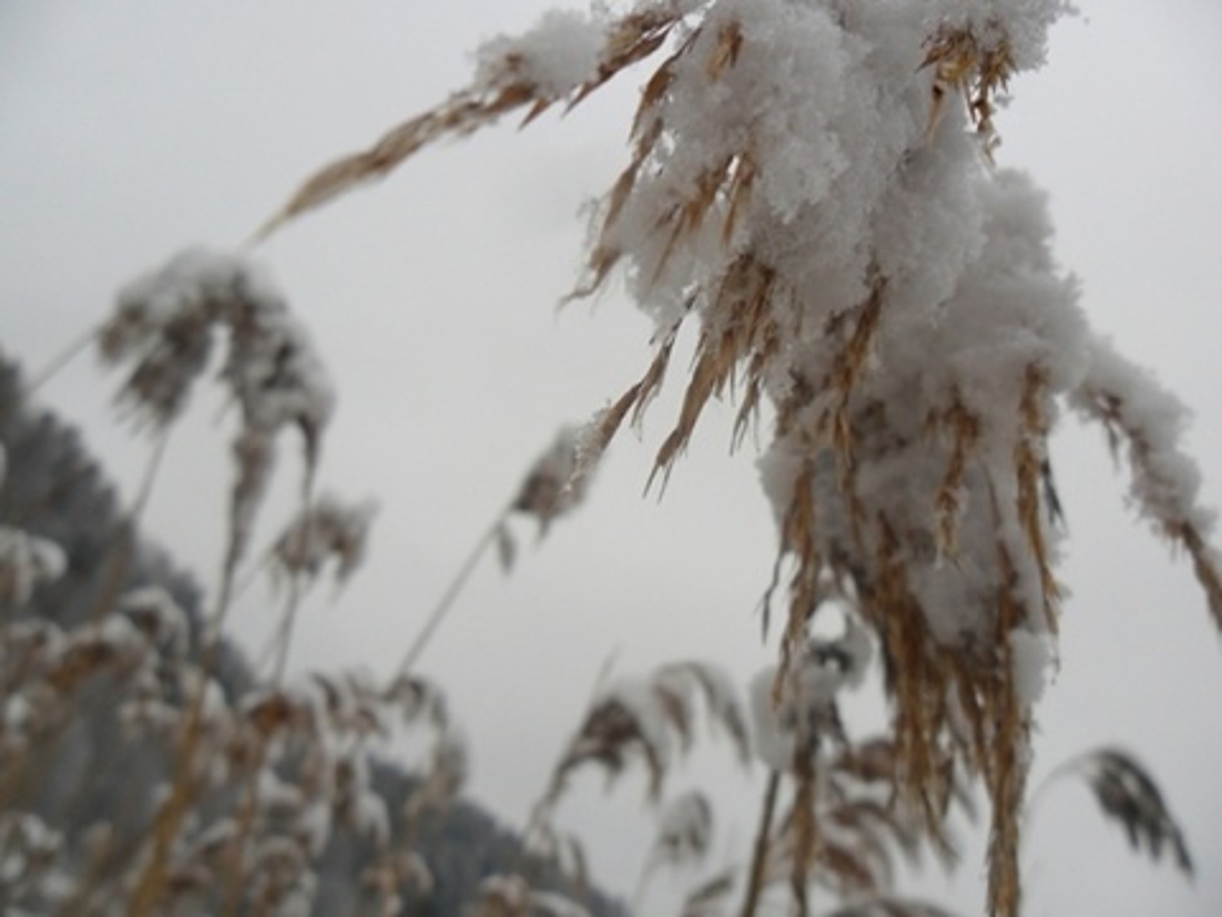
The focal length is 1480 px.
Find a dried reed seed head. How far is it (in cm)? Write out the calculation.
Location: (561, 475)
Edge pixels: (530, 515), (596, 421)
Size in pixels = √((596 − 530)² + (515 − 421)²) = 115 px
Actual size ≈ 11.7 cm
Distance from the camera = focal length × actual size ÷ size in pixels = 1480 × 11.7 ÷ 115 = 150.6 cm
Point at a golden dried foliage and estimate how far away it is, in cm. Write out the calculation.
Location: (968, 77)
Edge pixels: (963, 29), (986, 154)
Size in pixels = √((986 − 963)² + (154 − 29)²) = 127 px
Actual size ≈ 3.0 cm
Distance from the camera = focal length × actual size ÷ size in pixels = 1480 × 3.0 ÷ 127 = 35.0 cm
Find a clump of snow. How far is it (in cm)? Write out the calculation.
Location: (546, 54)
Edge pixels: (477, 70), (604, 42)
Size in pixels = √((604 − 477)² + (70 − 42)²) = 130 px
Actual size ≈ 3.0 cm
Distance from the camera = focal length × actual size ÷ size in pixels = 1480 × 3.0 ÷ 130 = 34.2 cm
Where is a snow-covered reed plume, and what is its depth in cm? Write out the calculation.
Location: (250, 368)
Edge pixels: (161, 266), (306, 487)
Size in pixels = √((306 − 161)² + (487 − 266)²) = 264 px
Actual size ≈ 16.3 cm
Distance from the camera = focal length × actual size ÷ size in pixels = 1480 × 16.3 ÷ 264 = 91.4 cm
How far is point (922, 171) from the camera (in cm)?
38.1
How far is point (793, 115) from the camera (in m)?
0.344
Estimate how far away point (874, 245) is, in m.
0.373
